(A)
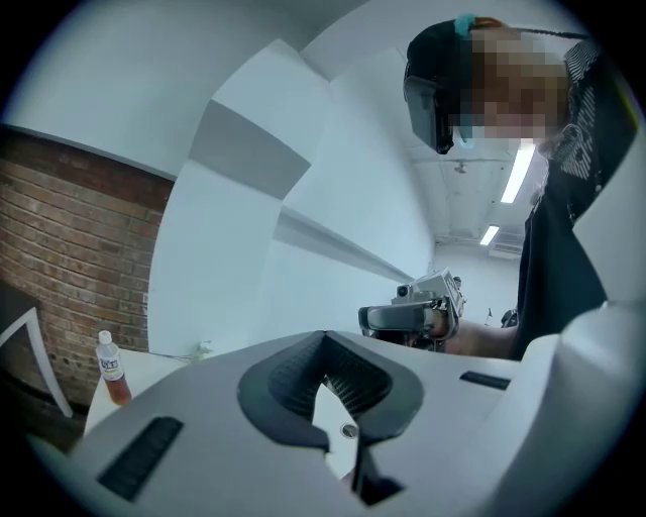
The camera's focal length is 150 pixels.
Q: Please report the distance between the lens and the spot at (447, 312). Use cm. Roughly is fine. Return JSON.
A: {"result_cm": 17}
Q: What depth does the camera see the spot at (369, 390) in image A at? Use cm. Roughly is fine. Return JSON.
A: {"result_cm": 6}
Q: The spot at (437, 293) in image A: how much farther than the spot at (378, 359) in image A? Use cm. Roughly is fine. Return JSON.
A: {"result_cm": 13}
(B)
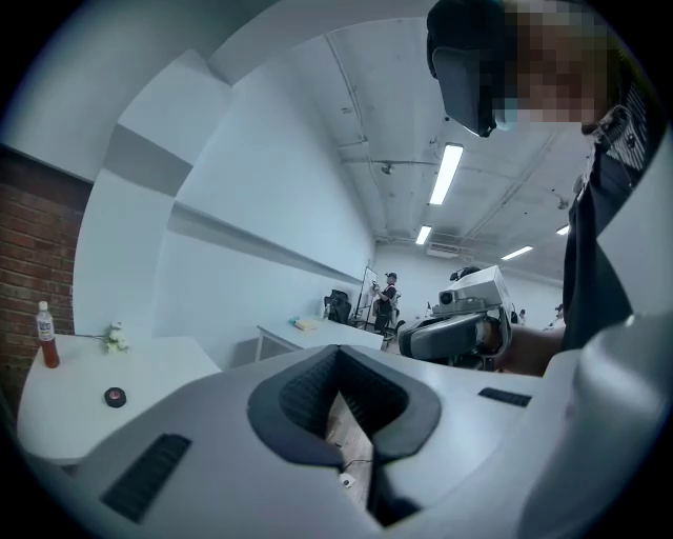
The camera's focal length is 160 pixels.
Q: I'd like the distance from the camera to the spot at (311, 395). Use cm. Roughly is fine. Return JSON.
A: {"result_cm": 8}
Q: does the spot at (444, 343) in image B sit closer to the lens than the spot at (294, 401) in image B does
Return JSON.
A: {"result": false}
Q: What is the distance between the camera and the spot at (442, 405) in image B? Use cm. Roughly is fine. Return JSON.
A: {"result_cm": 4}
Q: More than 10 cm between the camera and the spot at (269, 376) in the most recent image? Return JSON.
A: {"result": false}
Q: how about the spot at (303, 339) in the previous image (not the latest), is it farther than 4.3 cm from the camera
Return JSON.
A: {"result": true}
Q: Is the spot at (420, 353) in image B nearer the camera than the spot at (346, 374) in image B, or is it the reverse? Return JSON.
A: {"result": "spot at (346, 374) in image B"}
